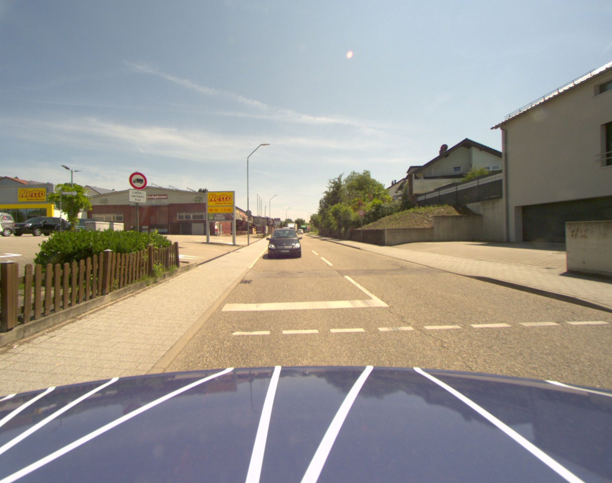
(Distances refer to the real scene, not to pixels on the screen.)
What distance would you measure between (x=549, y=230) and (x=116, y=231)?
811 inches

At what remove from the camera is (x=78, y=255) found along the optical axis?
17.8 feet

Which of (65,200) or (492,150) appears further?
(492,150)

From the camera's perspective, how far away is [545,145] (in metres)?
15.3

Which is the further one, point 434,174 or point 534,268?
point 434,174

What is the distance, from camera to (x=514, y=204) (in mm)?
17423

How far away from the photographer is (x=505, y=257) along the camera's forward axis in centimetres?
1138

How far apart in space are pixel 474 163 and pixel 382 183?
918 inches

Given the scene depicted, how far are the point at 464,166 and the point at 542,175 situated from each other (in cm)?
2598

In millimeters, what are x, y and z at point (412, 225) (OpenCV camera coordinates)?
(7863, -1265, 21490)

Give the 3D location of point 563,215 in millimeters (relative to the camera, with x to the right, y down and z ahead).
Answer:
(12869, -1378, 15171)

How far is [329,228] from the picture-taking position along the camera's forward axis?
43512 millimetres

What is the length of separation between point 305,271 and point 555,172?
13.9 meters

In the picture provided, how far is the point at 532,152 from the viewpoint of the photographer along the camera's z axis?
16.1 meters

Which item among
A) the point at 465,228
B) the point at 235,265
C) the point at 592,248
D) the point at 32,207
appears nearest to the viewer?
the point at 592,248

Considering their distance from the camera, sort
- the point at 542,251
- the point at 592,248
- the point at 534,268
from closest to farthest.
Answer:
the point at 592,248 → the point at 534,268 → the point at 542,251

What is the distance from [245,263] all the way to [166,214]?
34.9 m

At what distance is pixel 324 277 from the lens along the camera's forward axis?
9424 millimetres

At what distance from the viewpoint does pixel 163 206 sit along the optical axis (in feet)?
135

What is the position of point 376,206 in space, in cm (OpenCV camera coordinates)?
(751, -386, 3063)

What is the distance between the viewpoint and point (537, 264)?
9731mm

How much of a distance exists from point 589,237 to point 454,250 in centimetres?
739

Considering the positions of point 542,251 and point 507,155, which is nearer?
point 542,251
